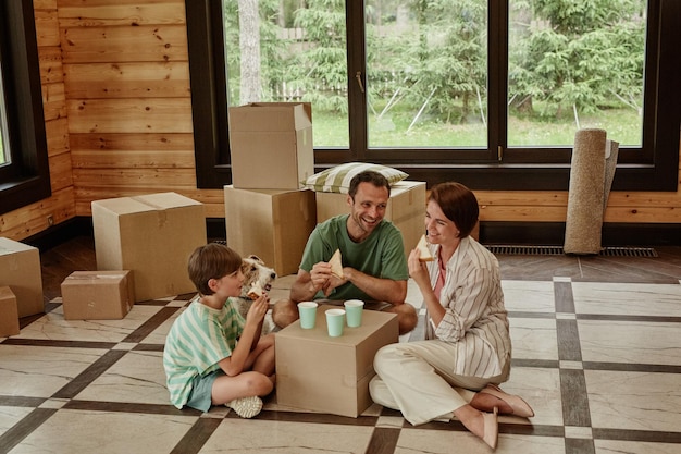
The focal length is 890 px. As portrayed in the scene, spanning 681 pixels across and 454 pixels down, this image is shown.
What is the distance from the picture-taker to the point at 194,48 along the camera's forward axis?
221 inches

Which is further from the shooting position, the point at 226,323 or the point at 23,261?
the point at 23,261

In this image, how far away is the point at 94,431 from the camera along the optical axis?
304 cm

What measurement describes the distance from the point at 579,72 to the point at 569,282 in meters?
1.42

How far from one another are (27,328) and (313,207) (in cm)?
169

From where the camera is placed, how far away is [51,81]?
5770 mm

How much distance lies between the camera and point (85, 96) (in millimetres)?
5898

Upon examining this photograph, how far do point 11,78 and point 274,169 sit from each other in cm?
184

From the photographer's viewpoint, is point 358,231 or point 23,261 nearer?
point 358,231

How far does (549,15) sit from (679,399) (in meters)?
2.84

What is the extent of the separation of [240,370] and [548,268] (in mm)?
2372

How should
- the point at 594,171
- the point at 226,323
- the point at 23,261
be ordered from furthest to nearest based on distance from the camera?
1. the point at 594,171
2. the point at 23,261
3. the point at 226,323

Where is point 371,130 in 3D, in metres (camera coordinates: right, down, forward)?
(0.20, -0.62, 5.68)

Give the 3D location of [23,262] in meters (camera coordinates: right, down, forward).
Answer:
(-1.51, 0.17, 4.26)

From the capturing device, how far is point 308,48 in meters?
5.67

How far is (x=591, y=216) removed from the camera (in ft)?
16.8

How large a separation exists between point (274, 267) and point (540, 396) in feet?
6.78

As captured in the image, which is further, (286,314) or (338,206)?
(338,206)

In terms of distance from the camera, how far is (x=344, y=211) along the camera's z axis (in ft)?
16.0

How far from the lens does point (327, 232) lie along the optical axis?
3.54 meters

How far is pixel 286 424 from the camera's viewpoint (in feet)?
9.93

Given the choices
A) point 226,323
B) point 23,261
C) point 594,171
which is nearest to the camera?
point 226,323

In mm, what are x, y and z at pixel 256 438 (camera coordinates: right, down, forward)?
(-278, 695, 2936)
